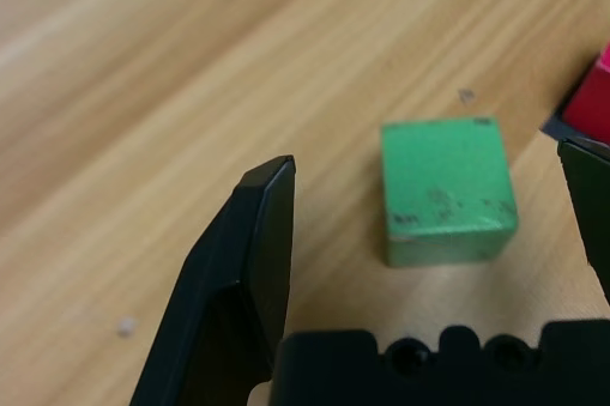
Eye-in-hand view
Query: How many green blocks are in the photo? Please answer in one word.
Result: One
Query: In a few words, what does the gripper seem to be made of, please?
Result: Black plastic, it seems
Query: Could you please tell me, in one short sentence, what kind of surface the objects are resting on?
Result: They are resting on a light brown surface with a wood-grain pattern.
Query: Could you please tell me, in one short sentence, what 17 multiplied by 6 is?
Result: 17 multiplied by 6 is 102.
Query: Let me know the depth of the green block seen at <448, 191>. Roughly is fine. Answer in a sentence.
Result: The distance between the camera and the green block seen at <448, 191> comes out to 0.14 m.
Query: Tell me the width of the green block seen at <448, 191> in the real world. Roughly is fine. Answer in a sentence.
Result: A grasp on the green block seen at <448, 191> requires a jaw opening of about 0.04 m.
